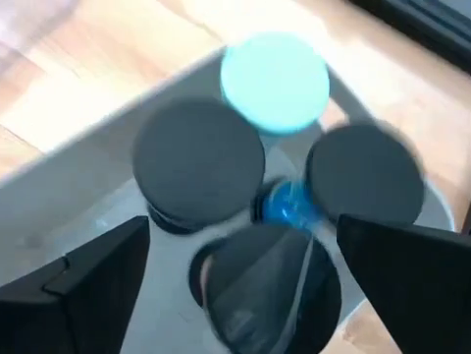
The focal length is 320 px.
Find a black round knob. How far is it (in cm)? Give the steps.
Position in the image: (197, 157)
Endpoints: (138, 186), (258, 135)
Apparent size = √((258 - 138)² + (186 - 135)²) = 130 px
Real size ≈ 4.6 cm
Depth = focal length × real size / apparent size = 320 × 4.6 / 130 = 11.3 cm
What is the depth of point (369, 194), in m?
0.113
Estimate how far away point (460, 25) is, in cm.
25.9
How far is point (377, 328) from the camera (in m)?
0.209
